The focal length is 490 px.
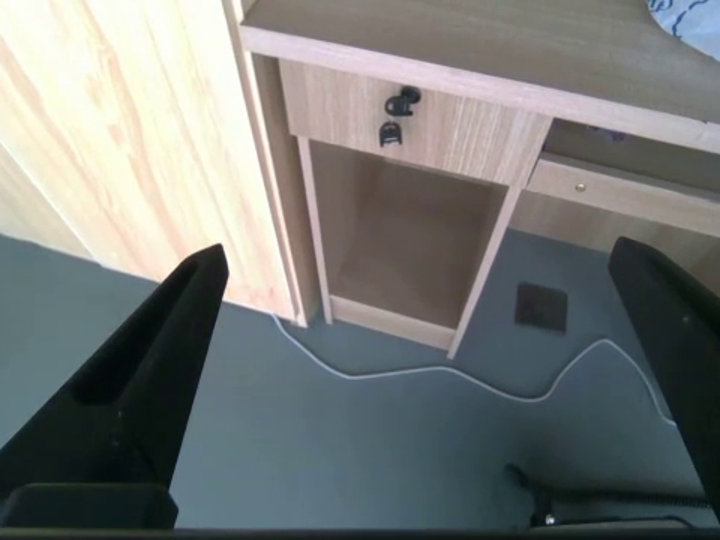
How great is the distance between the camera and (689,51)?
495mm

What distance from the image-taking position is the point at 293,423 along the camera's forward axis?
103.4 centimetres

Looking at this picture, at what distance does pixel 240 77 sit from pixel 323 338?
690mm

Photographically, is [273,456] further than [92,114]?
Yes

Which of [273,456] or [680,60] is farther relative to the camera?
[273,456]

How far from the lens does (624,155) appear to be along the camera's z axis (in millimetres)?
541

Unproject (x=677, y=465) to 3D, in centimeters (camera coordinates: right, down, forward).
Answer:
(65.2, 40.2, 98.5)

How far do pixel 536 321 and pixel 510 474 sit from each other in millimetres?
347

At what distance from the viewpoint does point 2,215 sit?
1.06 metres

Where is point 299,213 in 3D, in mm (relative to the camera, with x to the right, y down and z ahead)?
(-99, -91, 828)

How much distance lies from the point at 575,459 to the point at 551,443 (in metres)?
0.06

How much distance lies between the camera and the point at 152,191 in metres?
0.80

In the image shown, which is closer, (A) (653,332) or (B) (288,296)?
(A) (653,332)

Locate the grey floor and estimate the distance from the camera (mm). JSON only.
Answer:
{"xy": [69, 314], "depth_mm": 1170}

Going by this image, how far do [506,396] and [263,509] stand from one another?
548 millimetres

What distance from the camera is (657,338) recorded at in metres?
0.11

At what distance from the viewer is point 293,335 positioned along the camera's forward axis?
1.14 metres

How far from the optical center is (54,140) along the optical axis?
766 mm
